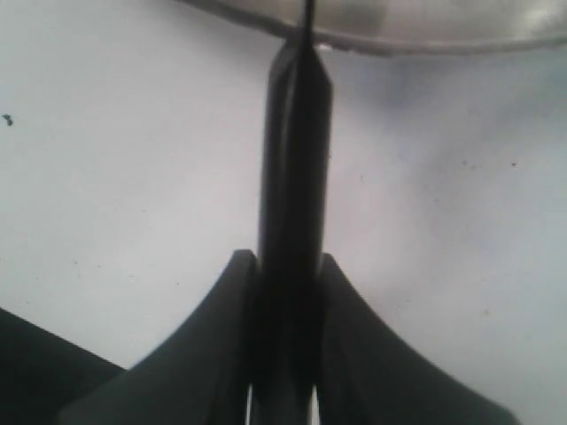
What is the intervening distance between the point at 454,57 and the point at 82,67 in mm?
102

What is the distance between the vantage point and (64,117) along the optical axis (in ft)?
0.42

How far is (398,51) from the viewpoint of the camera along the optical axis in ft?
0.39

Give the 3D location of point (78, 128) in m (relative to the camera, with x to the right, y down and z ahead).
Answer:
(-0.060, -0.019, 0.130)

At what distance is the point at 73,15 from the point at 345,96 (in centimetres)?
7.5

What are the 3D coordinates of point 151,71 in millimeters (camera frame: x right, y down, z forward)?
(-36, -33, 121)

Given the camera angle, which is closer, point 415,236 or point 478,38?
point 478,38

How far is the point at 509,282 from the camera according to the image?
159mm

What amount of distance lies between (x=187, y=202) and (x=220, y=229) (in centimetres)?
1.5

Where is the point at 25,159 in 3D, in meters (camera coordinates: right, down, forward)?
(-0.079, -0.010, 0.136)

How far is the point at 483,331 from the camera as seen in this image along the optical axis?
6.73 inches

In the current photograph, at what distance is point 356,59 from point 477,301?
4.03 inches

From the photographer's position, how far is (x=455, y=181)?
138mm

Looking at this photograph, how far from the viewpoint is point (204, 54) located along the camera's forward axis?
11.9cm

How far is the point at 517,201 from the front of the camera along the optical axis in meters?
0.14

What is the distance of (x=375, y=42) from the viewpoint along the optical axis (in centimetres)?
11.7

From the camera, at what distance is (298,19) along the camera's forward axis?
11.3 centimetres

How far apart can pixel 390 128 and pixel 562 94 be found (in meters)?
0.05

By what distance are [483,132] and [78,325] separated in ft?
0.53

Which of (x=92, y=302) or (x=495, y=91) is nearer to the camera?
(x=495, y=91)
